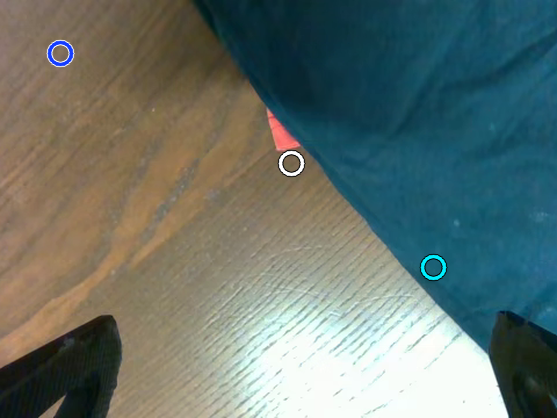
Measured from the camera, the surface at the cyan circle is 211 mm away.
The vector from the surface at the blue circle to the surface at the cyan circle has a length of 244 mm.
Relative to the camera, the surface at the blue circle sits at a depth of 219 mm.
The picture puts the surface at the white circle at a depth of 214 mm.
